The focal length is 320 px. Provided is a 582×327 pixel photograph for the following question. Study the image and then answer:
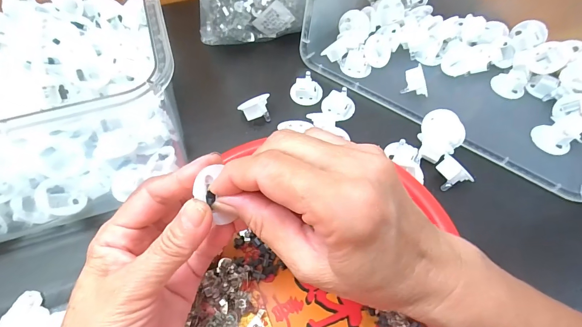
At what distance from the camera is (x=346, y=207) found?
0.127 metres

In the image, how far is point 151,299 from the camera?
0.160 meters

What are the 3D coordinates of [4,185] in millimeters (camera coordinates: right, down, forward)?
(-220, 17, 247)

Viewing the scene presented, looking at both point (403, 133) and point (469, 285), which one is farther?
point (403, 133)

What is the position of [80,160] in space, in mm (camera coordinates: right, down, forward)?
(-168, -3, 257)

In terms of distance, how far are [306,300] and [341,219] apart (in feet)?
0.436

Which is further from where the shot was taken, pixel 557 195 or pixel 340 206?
pixel 557 195

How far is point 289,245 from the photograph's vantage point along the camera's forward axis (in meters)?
0.160

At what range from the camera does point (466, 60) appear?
1.144 feet

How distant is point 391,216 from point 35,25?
380mm

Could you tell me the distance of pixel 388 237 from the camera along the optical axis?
0.137 metres

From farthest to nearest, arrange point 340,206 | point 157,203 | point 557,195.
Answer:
1. point 557,195
2. point 157,203
3. point 340,206

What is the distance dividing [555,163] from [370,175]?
0.258 metres

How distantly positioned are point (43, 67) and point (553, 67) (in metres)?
0.475

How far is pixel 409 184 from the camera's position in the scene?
0.262 meters

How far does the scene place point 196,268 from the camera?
8.10 inches

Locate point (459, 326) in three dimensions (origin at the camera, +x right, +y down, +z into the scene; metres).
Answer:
(0.084, 0.081, 0.160)

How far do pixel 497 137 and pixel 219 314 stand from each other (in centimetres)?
29.4

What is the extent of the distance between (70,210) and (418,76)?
0.339m

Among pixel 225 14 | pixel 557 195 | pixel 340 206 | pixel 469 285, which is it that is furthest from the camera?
pixel 225 14

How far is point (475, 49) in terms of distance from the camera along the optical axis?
1.149ft

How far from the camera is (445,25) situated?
13.87 inches
